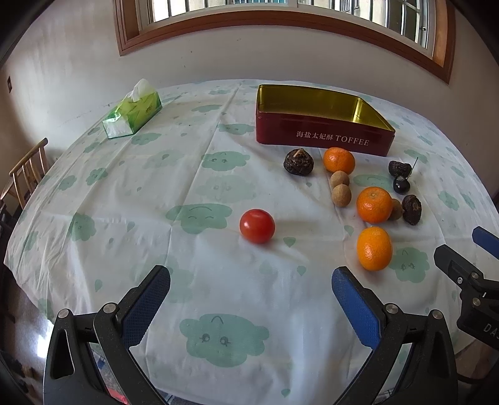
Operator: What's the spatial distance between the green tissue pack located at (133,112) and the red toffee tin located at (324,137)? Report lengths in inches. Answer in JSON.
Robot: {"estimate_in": 14.9}
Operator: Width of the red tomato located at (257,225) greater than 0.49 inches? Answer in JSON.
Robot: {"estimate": true}
